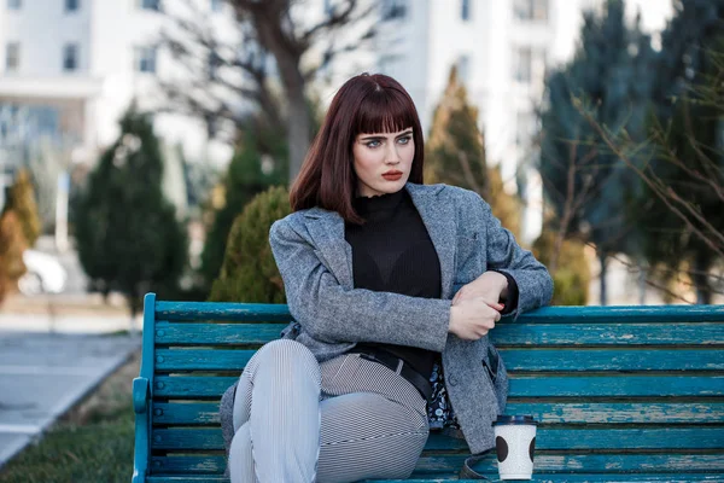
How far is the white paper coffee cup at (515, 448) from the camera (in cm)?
291.2
